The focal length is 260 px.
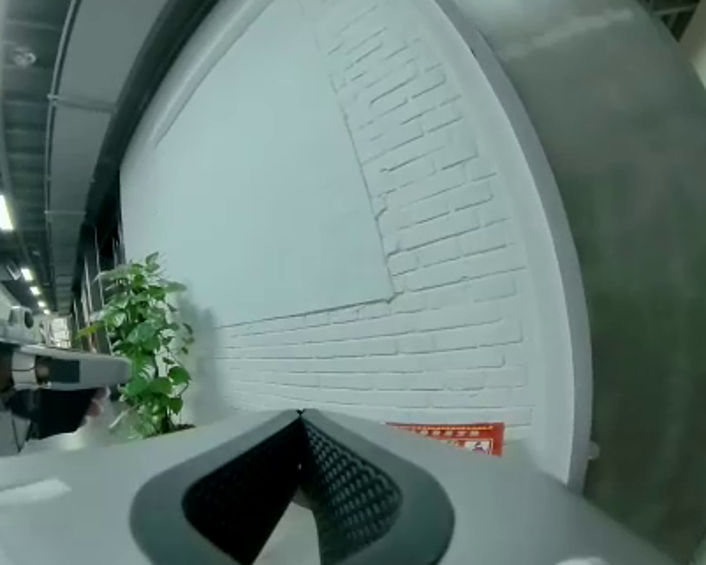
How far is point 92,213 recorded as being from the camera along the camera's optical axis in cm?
313.1

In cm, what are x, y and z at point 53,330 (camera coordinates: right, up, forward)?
(-591.2, -100.2, 326.9)

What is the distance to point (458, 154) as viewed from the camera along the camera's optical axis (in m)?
0.69

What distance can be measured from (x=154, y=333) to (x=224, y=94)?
1349 millimetres

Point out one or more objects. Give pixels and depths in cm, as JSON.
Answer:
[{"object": "box", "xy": [453, 437], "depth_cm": 64.8}]

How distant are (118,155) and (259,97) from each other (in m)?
2.86

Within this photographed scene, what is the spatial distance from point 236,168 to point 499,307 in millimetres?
1229

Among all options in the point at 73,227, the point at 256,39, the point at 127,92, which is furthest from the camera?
the point at 73,227

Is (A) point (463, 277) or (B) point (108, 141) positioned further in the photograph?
(B) point (108, 141)

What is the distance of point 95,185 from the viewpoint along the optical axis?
8.488 feet

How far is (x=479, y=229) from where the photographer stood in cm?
69.2

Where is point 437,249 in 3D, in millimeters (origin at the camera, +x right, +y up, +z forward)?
(240, 94, 755)

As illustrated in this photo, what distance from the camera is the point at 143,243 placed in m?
1.99

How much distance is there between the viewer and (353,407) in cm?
95.2

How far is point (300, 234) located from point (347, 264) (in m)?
0.24

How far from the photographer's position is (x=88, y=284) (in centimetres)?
338.0

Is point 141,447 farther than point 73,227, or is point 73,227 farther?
point 73,227

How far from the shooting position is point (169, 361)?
1.38m
